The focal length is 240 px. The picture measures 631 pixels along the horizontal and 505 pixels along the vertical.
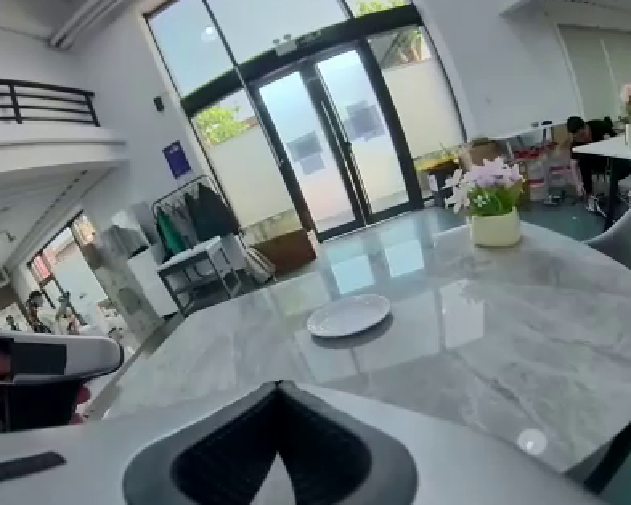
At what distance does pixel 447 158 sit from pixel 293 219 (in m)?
2.261

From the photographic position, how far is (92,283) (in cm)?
350.4

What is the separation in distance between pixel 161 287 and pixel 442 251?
11.233 ft

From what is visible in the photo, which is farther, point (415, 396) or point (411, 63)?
point (411, 63)

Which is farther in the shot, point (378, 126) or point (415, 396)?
point (378, 126)

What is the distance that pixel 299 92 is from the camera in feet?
9.643

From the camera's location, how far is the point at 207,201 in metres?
2.774

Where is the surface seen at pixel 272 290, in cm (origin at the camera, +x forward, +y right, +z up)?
(77.5, -14.1, -12.4)

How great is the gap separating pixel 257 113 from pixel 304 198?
4.359 feet

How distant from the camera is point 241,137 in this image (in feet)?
10.119

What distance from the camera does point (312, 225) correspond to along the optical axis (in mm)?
3432

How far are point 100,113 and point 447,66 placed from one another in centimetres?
493.6

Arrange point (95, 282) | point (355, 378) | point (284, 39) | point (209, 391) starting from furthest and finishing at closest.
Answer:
point (95, 282) → point (284, 39) → point (209, 391) → point (355, 378)

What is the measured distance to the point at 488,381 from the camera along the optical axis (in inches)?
10.30

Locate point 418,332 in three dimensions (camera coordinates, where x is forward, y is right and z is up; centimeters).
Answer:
(39.6, 17.9, -13.4)

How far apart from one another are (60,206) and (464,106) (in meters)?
6.544

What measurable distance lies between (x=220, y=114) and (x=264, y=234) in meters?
1.816

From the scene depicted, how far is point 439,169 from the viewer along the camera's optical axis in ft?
9.606

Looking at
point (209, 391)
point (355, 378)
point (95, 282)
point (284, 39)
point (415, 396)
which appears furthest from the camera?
point (95, 282)

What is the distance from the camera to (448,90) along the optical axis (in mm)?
2908

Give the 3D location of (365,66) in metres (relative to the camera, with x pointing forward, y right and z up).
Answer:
(2.842, 0.725, 2.480)

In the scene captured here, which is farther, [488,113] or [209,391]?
[488,113]

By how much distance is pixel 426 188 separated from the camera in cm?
327.8
